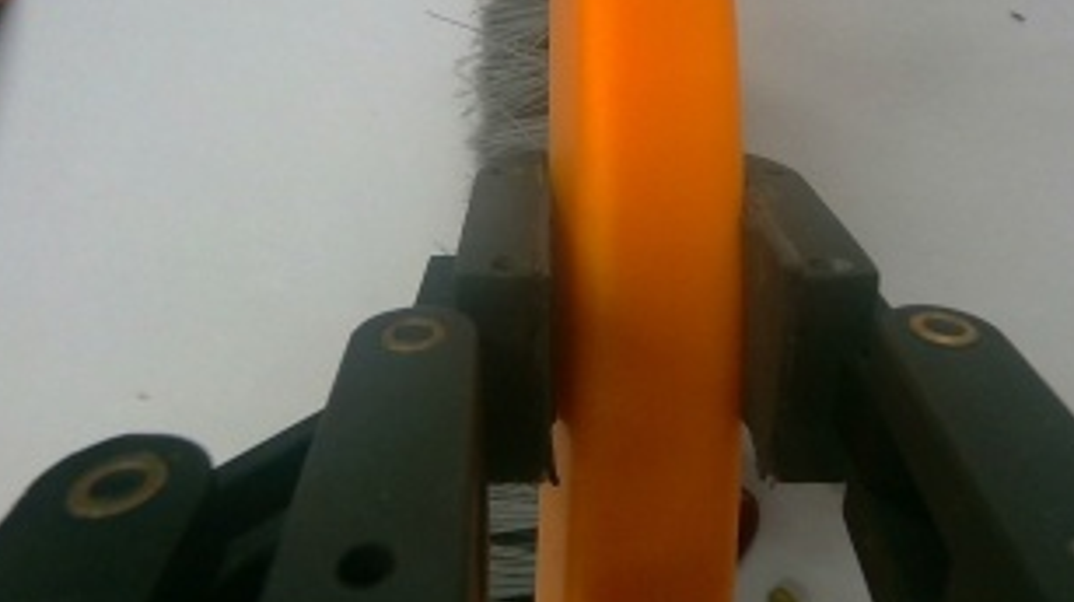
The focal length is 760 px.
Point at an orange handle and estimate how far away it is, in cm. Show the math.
Position in the image: (634, 565)
Opposite edges: (552, 222), (741, 226)
Apparent span = sqrt((741 - 552)^2 + (226 - 222)^2) = 189 px
Real span ≈ 2.2 cm
Depth = focal length * real span / apparent span = 760 * 2.2 / 189 = 8.8 cm
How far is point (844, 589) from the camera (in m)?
0.118
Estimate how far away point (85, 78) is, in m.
0.210
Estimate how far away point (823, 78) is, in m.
0.138
